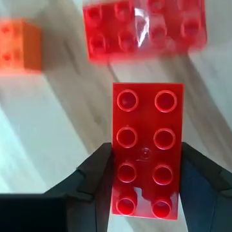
Query: If I'm looking through this camera, how far away is the red two-by-four brick located at [147, 139] in mm? Digits only.
Result: 91
Query: Which of the spot at pixel [178, 115] and the spot at pixel [91, 83] is the camera farther from?
Result: spot at pixel [91, 83]
Query: what is distance between the red two-by-four brick located at [147, 139] and the spot at pixel [72, 165]
I need it in mm. Digits only.
Result: 80
